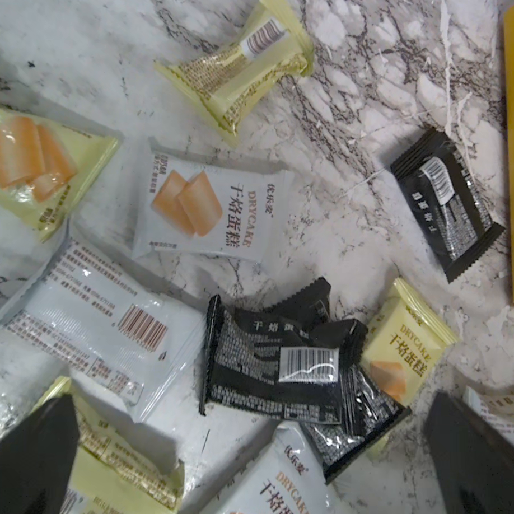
Can u tell how long the black packet at [445, 202] is
Roughly 0.079 m.
the pale yellow packet at [31, 160] or the black packet at [445, 202] nearer to camera
The pale yellow packet.
